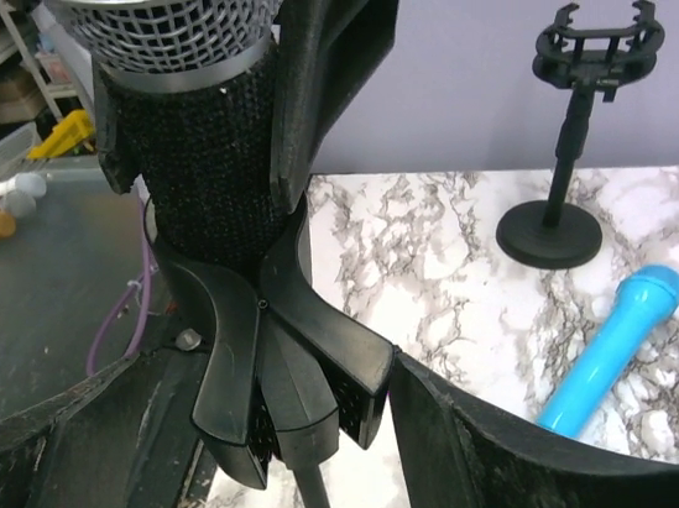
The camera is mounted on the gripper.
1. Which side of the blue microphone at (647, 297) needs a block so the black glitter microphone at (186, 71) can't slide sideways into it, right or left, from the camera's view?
Left
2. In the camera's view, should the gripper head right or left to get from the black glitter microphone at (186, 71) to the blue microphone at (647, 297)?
Right
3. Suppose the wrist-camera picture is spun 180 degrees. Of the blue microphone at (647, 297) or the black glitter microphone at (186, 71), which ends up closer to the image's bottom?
The black glitter microphone
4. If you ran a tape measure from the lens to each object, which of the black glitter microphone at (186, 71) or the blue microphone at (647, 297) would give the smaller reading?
The black glitter microphone
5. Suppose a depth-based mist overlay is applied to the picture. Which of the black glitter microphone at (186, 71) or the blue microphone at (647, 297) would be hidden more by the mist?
The blue microphone
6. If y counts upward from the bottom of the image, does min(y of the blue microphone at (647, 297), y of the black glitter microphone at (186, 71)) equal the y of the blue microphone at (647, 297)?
Yes
